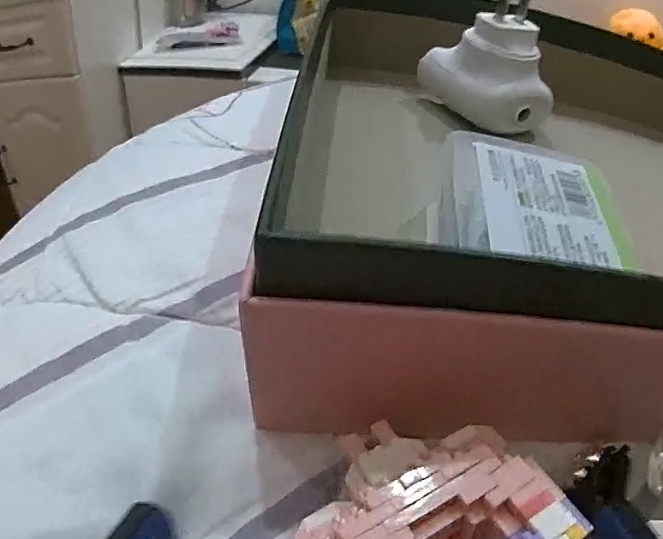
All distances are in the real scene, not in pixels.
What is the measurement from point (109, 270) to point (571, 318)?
0.450 feet

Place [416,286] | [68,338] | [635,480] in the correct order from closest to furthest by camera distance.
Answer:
[416,286], [635,480], [68,338]

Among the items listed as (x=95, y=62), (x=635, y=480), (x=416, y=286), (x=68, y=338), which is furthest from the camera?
(x=95, y=62)

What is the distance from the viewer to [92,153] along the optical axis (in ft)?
3.458

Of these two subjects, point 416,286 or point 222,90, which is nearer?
point 416,286

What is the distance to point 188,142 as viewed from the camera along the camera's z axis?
22.6 centimetres

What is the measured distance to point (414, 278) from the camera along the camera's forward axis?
0.094 meters

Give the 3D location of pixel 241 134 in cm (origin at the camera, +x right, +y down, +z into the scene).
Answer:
(-4.1, -6.2, 23.3)

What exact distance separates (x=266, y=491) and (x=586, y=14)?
1378 mm

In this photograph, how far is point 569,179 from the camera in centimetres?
15.8

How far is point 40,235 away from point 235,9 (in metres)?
1.316

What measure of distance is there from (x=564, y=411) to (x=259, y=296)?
0.253ft

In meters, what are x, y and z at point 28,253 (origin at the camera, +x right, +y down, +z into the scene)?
(-0.109, -0.010, 0.169)

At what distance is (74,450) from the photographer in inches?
4.51

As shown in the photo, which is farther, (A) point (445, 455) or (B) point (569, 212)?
(B) point (569, 212)

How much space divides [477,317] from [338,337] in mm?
27

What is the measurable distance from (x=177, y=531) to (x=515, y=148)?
152 mm

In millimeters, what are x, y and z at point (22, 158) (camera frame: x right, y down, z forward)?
(-725, -287, 1079)

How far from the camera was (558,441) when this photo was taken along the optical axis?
0.124 meters

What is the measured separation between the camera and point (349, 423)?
0.122 metres

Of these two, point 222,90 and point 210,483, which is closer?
point 210,483

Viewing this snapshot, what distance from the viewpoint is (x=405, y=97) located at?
26.8cm

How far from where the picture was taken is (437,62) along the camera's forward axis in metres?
0.243
